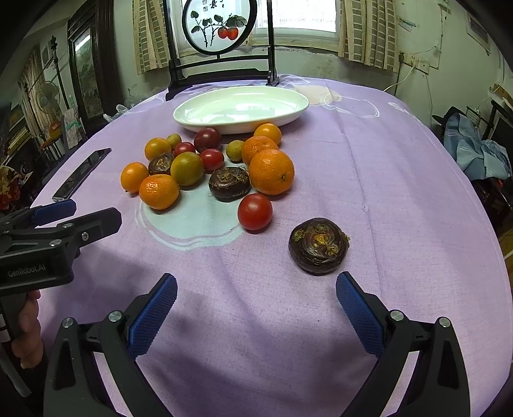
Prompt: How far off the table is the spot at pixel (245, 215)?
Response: About 0.6 inches

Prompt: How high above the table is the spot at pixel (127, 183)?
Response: About 0.8 inches

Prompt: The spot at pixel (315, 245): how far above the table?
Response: About 0.8 inches

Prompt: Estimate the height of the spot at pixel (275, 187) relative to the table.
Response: About 0.6 inches

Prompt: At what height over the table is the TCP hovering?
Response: About 0.6 inches

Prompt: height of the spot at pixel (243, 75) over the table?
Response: About 1.7 inches

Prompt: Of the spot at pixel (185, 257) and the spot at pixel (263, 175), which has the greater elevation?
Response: The spot at pixel (263, 175)

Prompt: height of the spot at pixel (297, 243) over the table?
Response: About 0.6 inches

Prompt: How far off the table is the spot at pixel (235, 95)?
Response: About 0.7 inches

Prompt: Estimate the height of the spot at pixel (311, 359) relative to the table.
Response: About 0.0 inches

